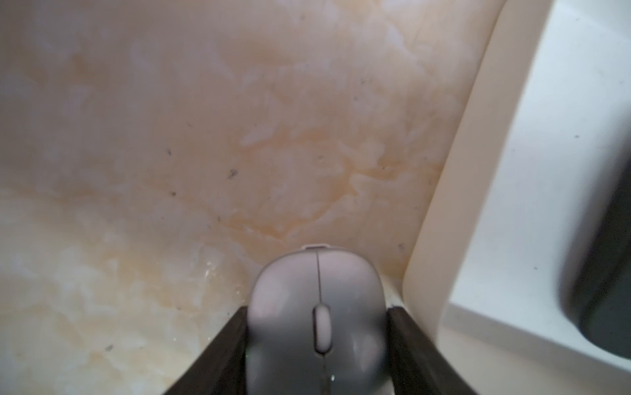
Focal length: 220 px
Prompt: How far does the spot at pixel <156, 16> lie from the point of view of this shot? (in mm) Tell me briefly.
Response: About 103 millimetres.

Prompt: Using depth, how far is the spot at pixel <441, 123> from the spot at pixel <156, 16>? (in mm) Answer in a sentence.
Response: It comes to 145 millimetres.

Prompt: how far away is the spot at pixel <131, 381> from the spot at pixel <177, 199>
(in mm) Tell me briefly.
Response: Approximately 84 millimetres.

Prompt: What's the depth of the spot at pixel <110, 92> in this frame? (in mm) Answer in a sentence.
Response: It's roughly 102 millimetres from the lens.

Prompt: Depth estimate for the spot at pixel <340, 89>, please. (in mm) Tell me briefly.
Response: Depth: 109 millimetres.

